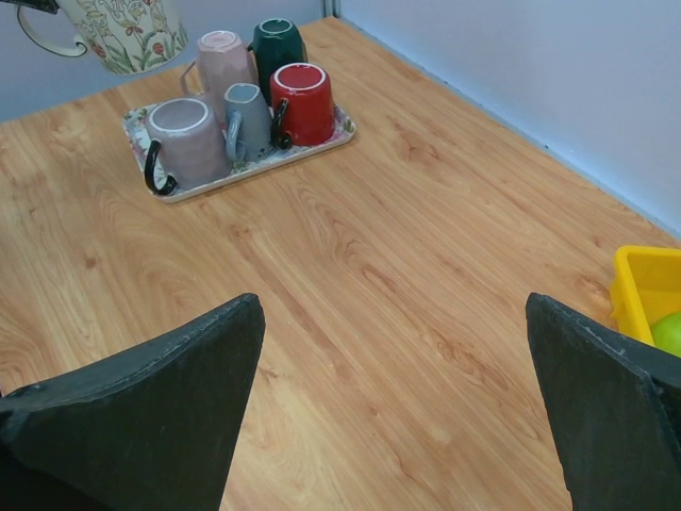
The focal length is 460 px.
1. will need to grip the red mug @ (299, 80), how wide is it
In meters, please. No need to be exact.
0.08 m
